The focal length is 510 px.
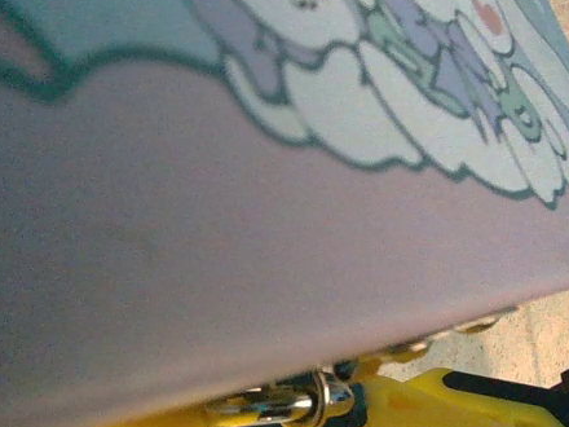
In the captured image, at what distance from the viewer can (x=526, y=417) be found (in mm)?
123

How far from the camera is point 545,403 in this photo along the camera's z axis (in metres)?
0.127

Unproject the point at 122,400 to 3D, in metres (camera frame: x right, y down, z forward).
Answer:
(-0.013, 0.015, 0.040)

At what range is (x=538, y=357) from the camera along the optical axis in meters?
0.392

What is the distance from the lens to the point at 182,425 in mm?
70

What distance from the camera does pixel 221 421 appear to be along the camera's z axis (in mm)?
69

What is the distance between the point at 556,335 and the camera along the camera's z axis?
42.6 cm

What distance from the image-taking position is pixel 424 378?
0.130 metres

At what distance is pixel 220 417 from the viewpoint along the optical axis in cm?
6.9

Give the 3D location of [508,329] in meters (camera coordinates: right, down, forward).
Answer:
(0.155, 0.080, 0.346)

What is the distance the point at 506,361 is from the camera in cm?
34.4
